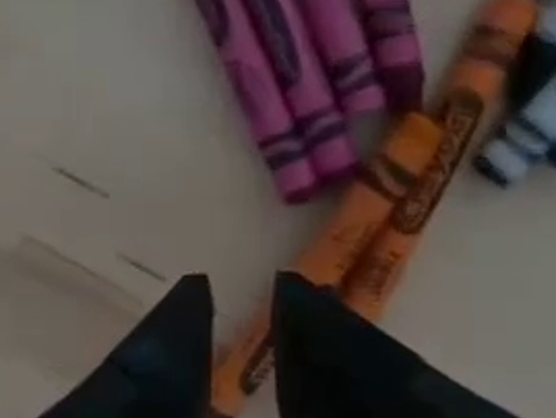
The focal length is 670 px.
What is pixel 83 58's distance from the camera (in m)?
0.134

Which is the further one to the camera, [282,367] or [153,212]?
[153,212]

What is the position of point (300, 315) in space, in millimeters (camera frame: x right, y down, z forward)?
(3, 14, 91)

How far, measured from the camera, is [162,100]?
0.447 feet

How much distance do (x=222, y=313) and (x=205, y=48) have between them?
0.055 metres

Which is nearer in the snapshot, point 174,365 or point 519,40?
point 174,365

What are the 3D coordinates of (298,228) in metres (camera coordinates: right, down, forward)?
(0.004, 0.004, 0.142)

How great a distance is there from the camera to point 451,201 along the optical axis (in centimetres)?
14.2

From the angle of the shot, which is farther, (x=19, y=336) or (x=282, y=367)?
(x=19, y=336)

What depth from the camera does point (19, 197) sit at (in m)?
0.139

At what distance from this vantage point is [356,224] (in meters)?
0.132

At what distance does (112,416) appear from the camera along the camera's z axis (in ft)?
0.201

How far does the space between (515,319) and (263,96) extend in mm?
69

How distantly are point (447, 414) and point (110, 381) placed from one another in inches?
1.29

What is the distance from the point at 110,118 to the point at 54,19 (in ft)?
0.077

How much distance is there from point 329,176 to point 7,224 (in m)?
0.069

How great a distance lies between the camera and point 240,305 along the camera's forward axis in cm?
14.4

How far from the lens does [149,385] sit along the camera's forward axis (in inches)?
2.68

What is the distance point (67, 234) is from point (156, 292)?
0.023 m

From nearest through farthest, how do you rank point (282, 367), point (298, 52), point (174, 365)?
1. point (174, 365)
2. point (282, 367)
3. point (298, 52)

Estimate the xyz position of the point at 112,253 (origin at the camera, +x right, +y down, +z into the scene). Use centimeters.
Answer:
(-3.6, 1.0, 14.2)

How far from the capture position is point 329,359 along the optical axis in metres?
0.079

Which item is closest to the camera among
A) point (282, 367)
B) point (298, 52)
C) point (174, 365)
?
point (174, 365)
